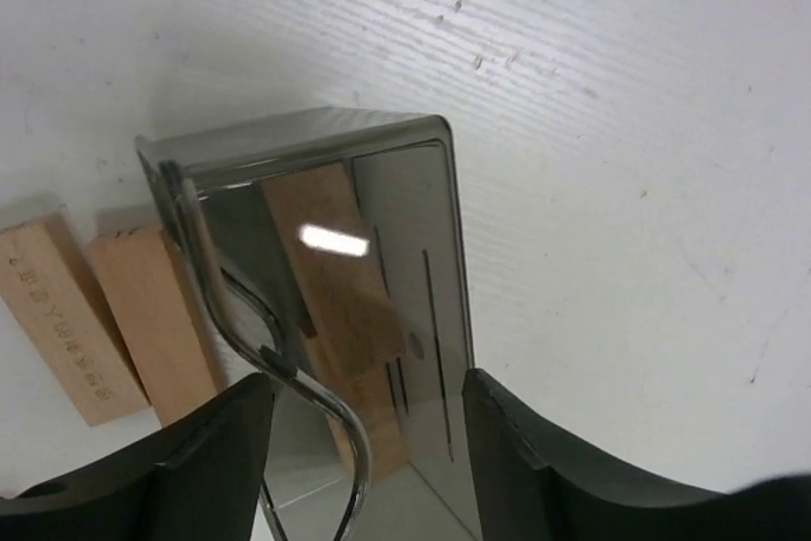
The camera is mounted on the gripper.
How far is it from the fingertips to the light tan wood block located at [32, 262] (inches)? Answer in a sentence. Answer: It's 4.6 in.
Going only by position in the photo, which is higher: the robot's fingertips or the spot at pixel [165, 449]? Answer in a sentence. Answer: The robot's fingertips are higher in the photo.
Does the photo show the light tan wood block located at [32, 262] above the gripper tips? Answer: Yes.
